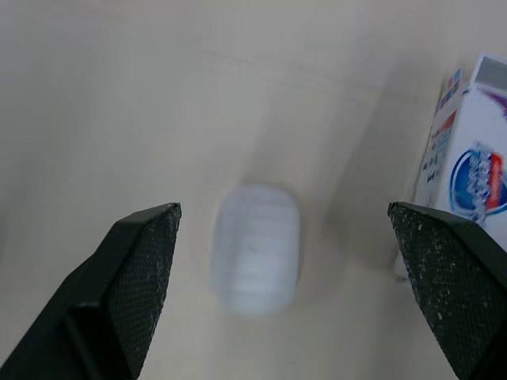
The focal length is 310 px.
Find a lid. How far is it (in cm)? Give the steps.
Pixel: (255, 248)
Opposite edges: (213, 247), (300, 253)
Apparent size = √((300 - 213)² + (253 - 247)²) = 87 px
Physical size ≈ 4.2 cm
Distance from the camera = focal length × physical size / apparent size = 310 × 4.2 / 87 = 15.0 cm
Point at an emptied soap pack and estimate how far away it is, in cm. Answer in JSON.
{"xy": [475, 175], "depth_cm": 13.9}
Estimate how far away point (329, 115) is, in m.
0.16
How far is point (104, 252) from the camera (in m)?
0.06
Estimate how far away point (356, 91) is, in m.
0.17
